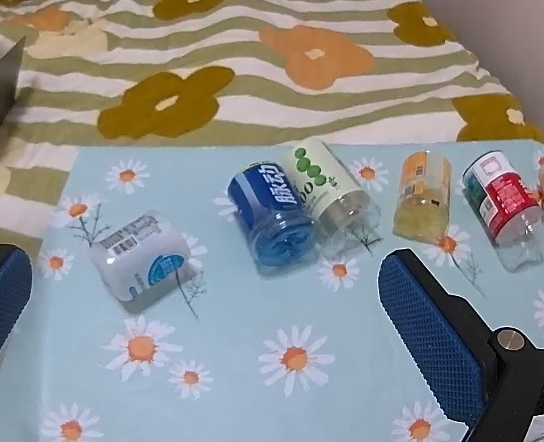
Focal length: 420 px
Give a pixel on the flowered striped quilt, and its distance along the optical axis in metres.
(210, 70), 0.878 metres
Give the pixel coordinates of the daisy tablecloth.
(277, 365)
